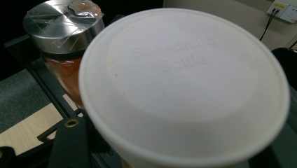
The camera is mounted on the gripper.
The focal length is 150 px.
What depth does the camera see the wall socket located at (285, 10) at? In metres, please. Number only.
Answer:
1.229
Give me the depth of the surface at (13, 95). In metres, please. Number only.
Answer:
1.223
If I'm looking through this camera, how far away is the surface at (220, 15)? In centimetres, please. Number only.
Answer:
150.9
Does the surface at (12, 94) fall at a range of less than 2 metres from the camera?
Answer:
yes
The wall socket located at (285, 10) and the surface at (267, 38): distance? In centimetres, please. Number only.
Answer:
24.0
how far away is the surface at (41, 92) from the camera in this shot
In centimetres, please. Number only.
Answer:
126.0
